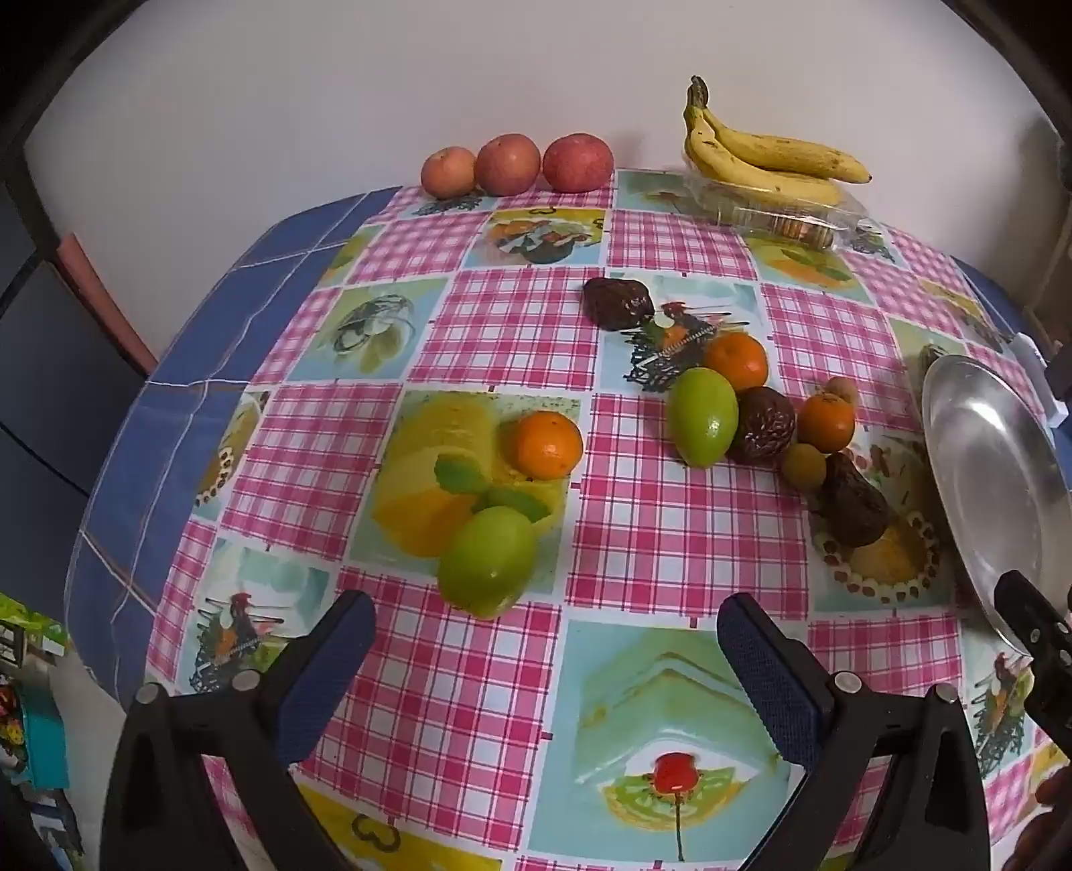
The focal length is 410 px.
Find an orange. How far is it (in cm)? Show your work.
Pixel: (549, 445)
Edges: (548, 411), (548, 480)
Span in pixels = 480 - 411 = 69 px
True span ~ 3.4 cm
Distance from the camera = focal length * true span / span in pixels = 410 * 3.4 / 69 = 20.2 cm
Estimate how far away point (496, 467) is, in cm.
22.1
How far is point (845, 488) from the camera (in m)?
0.166
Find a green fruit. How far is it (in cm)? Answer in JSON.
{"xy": [701, 403], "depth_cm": 18.9}
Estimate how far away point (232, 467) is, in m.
0.247
